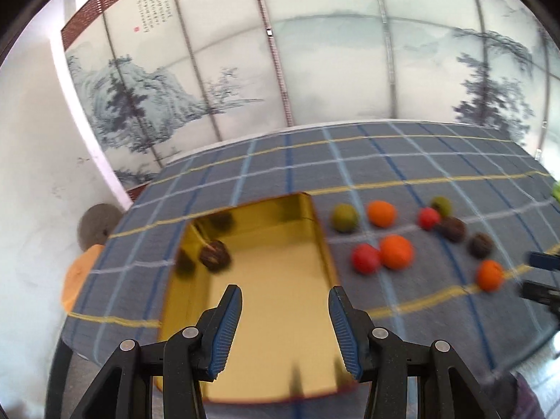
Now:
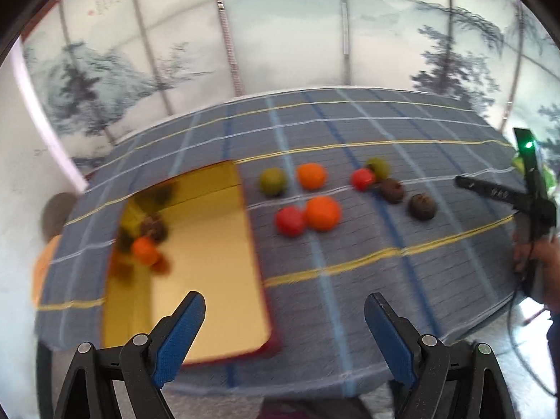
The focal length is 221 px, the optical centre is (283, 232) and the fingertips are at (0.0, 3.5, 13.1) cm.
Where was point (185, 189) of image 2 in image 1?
[253, 218]
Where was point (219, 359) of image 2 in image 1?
[289, 398]
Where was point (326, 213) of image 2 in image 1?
[401, 252]
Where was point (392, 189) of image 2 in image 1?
[454, 228]
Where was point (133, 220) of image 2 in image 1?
[194, 244]
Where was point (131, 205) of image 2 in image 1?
[193, 228]
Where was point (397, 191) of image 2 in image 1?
[459, 230]
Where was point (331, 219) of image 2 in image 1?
[405, 258]
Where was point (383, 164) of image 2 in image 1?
[445, 203]
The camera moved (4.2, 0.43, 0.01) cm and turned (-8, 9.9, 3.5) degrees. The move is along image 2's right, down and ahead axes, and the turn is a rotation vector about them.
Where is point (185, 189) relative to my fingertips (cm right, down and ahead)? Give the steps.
In image 1: (253, 218)
Lens distortion: too large to triangulate
Estimated depth ≈ 28.8 cm
Right of the camera ≈ -14.0 cm
Down from the camera ≈ -6.1 cm
From the fingertips = (right, down, depth) − fingertips = (-14.0, -6.1, 28.8) − (0.0, 3.5, 13.1) = (-14.0, -9.6, 15.7) cm
Is that point where the fingertips would close? no
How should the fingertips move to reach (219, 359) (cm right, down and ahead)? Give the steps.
In image 1: (289, 398)
Lens distortion: too large to triangulate
Estimated depth ≈ 13.6 cm
Right of the camera ≈ -4.7 cm
Down from the camera ≈ 9.2 cm
From the fingertips = (right, down, depth) − fingertips = (-4.7, 9.2, 13.6) − (0.0, 3.5, 13.1) = (-4.7, 5.7, 0.5) cm
Is that point where the fingertips would close? no
